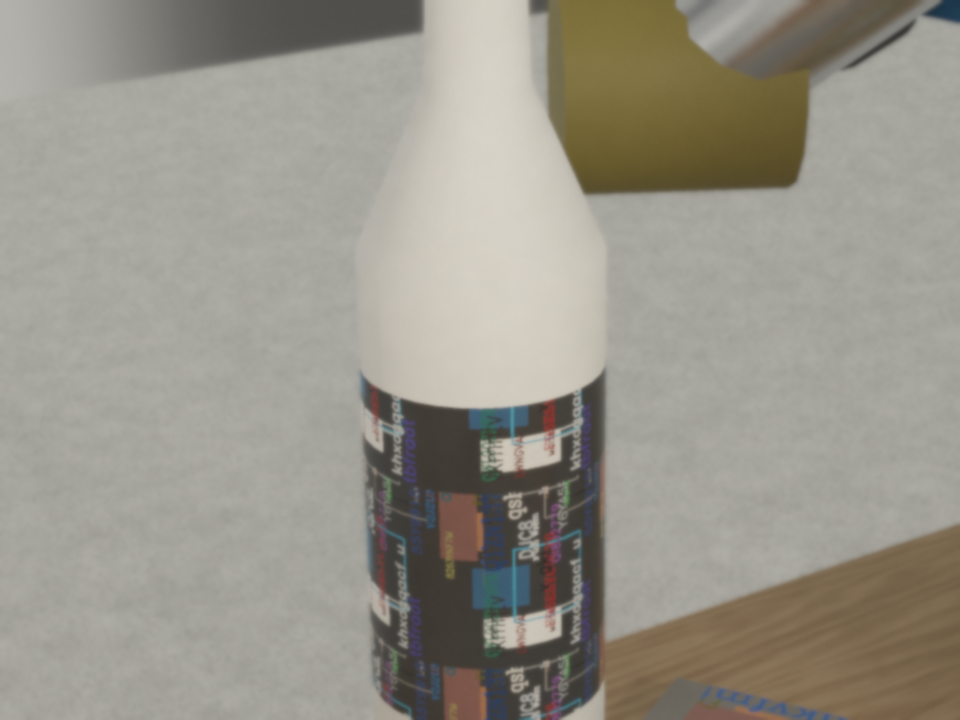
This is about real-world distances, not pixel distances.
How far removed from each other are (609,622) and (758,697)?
1.87 m

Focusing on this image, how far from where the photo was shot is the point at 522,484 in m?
0.64

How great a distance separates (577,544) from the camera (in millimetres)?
657

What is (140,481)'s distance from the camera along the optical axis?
299.2 centimetres

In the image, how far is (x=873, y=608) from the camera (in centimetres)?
81.9

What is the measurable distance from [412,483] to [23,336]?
295.9 cm

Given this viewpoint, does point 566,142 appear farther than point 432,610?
Yes

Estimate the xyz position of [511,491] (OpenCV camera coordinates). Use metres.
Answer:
(0.009, 0.039, 0.637)

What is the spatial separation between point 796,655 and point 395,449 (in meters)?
0.22

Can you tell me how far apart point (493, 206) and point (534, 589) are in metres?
0.12

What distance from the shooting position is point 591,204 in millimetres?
4097

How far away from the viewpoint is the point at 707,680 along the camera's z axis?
772 mm

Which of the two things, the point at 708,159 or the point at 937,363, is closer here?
the point at 708,159

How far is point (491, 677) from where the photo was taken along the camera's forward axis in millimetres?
660

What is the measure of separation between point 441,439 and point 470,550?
0.04m

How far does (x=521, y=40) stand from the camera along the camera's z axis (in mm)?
615

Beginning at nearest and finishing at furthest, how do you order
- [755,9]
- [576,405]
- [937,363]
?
1. [576,405]
2. [755,9]
3. [937,363]

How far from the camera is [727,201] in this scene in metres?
4.10

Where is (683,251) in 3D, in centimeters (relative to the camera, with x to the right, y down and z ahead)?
(36.4, -19.4, 384.0)

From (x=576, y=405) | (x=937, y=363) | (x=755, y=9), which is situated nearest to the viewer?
(x=576, y=405)

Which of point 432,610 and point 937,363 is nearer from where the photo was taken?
point 432,610

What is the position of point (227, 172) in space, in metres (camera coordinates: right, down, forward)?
(-0.508, -0.378, 4.328)

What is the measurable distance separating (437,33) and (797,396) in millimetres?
2665
